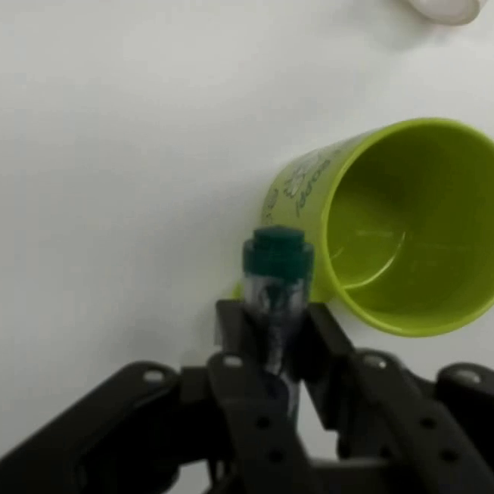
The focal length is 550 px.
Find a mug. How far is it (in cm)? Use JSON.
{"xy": [432, 228], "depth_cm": 27.6}
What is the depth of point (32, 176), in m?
0.292
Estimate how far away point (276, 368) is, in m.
0.159
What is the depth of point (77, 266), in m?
0.300
